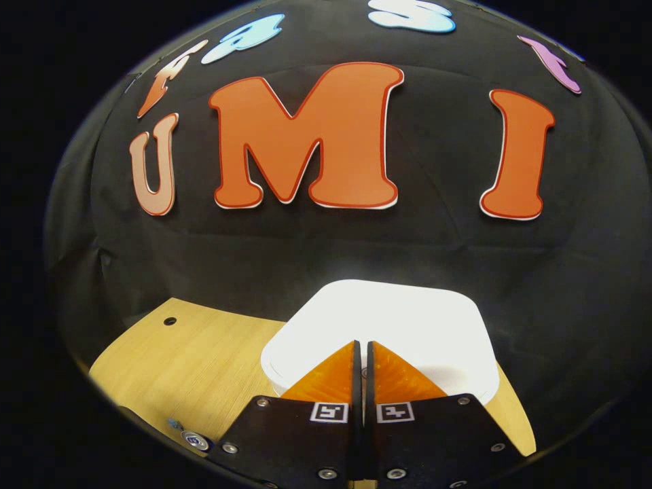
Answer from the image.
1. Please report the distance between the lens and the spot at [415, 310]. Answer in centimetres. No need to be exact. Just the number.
23
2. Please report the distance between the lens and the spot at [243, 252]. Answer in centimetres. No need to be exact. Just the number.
43
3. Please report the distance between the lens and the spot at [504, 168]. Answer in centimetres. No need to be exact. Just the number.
25
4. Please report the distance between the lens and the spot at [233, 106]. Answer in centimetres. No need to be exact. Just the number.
28
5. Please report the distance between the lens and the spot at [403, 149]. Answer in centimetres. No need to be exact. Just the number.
28
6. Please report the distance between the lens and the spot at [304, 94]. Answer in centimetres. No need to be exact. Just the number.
26
